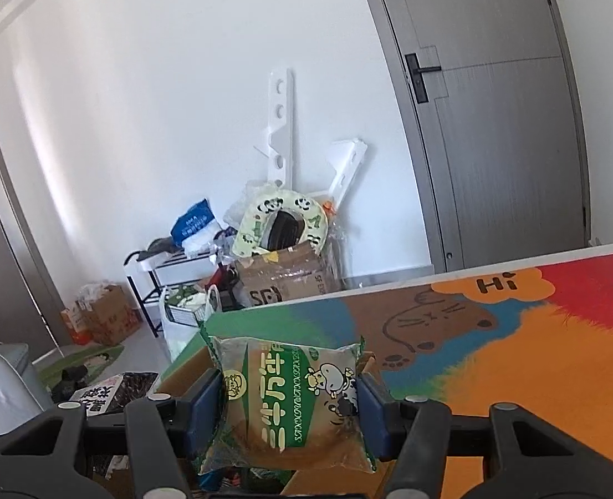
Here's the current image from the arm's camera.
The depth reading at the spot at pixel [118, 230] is 232cm.
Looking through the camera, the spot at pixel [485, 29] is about 152cm away.
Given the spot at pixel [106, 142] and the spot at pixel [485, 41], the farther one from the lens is the spot at pixel [106, 142].
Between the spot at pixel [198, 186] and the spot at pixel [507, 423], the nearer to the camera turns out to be the spot at pixel [507, 423].
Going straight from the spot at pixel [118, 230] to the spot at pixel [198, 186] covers 64cm.
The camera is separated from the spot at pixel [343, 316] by 53cm.
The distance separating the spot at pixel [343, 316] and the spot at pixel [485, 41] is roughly 161cm.
